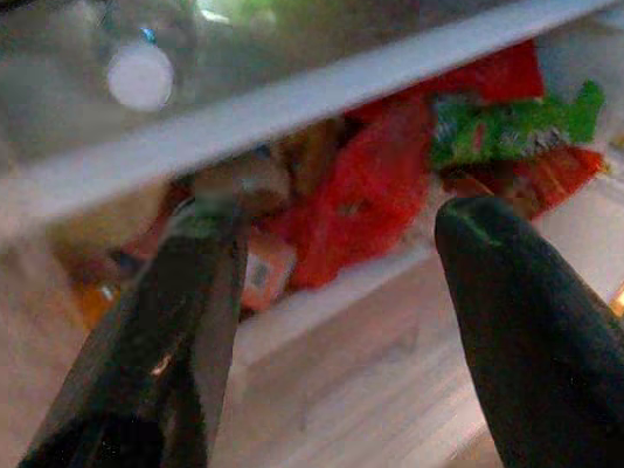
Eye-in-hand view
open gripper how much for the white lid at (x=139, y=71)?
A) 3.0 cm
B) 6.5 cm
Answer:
A) 3.0 cm
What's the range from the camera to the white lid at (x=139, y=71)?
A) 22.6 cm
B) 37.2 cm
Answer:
A) 22.6 cm
